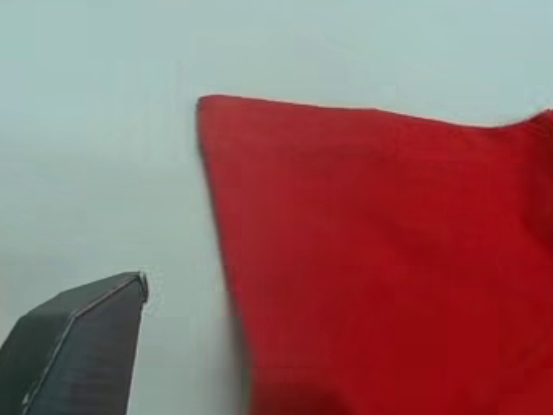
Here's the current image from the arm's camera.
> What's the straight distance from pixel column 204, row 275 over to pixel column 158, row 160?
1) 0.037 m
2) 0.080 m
1
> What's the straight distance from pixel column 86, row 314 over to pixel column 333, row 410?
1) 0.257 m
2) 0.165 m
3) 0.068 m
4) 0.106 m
3
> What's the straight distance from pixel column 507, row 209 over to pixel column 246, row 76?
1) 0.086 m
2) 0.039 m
1
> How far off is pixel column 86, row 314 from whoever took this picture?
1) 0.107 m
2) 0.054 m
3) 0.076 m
3
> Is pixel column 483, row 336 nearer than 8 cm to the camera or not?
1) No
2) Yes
1
